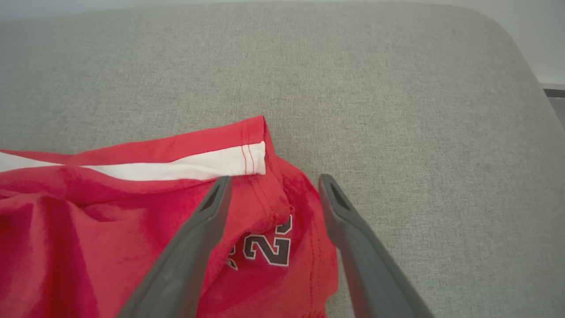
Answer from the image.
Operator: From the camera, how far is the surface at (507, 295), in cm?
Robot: 15.7 centimetres.
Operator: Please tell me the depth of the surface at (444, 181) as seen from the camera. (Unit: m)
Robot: 0.183 metres.
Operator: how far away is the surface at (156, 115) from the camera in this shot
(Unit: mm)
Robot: 206 millimetres.
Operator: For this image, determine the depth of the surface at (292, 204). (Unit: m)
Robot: 0.159 metres.
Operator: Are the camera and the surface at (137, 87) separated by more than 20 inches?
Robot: No.
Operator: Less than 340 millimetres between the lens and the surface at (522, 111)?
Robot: Yes.
